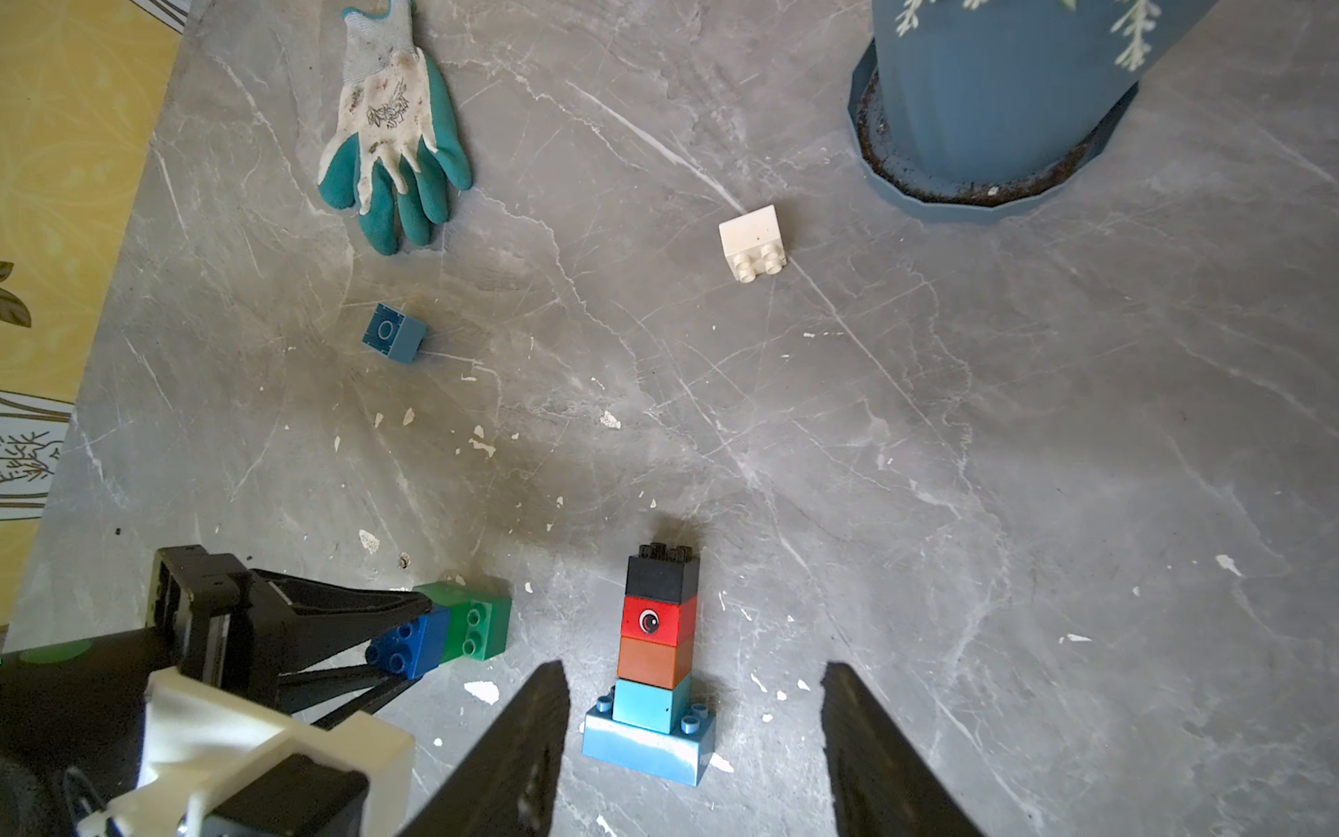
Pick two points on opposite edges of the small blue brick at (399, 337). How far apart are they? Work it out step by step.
True size: about 4.1 cm
Edge pixels: (369, 323), (419, 346)
Size in pixels = sqrt((419 - 369)^2 + (346 - 323)^2) = 55 px
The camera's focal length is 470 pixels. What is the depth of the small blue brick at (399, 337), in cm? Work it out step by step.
Distance = focal length * true size / size in pixels = 470 * 4.1 / 55 = 35.0 cm
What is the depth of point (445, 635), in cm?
25.2
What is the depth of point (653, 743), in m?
0.236
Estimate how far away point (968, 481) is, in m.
0.243
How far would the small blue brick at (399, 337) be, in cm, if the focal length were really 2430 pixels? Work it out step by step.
Distance = focal length * true size / size in pixels = 2430 * 4.1 / 55 = 181.1 cm
